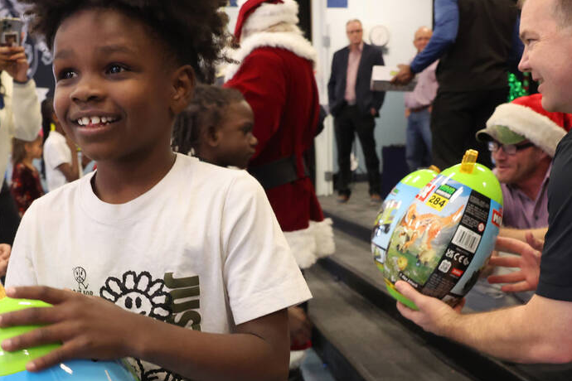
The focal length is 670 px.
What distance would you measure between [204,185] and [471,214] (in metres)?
0.80

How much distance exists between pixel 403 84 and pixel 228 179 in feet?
13.3

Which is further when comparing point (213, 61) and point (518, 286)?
point (518, 286)

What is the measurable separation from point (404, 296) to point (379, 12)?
928 centimetres

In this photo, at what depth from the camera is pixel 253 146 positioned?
2379 millimetres

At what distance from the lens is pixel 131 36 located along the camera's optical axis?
0.93 metres

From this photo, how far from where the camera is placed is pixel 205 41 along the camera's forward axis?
106 centimetres

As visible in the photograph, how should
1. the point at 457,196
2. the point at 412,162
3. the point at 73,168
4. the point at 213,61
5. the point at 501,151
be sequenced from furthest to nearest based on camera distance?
1. the point at 412,162
2. the point at 73,168
3. the point at 501,151
4. the point at 457,196
5. the point at 213,61

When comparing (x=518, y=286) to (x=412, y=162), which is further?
(x=412, y=162)

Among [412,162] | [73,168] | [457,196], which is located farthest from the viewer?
[412,162]

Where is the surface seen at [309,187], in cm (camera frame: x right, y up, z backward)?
(10, 1, -298)

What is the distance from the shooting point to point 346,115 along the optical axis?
7.40 meters

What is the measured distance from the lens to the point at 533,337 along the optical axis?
127cm

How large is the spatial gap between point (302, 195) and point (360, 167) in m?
7.54

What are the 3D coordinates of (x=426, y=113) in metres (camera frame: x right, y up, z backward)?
(1.27, 0.69, -6.22)

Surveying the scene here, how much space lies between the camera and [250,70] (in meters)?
2.75

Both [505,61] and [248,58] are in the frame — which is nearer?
[248,58]

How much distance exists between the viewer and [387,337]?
339 cm

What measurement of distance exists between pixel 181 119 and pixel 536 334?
1478mm

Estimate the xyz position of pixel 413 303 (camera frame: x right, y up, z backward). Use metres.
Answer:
(0.30, -0.27, -1.60)

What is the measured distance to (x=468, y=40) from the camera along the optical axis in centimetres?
415

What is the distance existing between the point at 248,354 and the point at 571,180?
2.33 ft

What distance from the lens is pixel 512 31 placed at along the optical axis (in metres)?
4.32
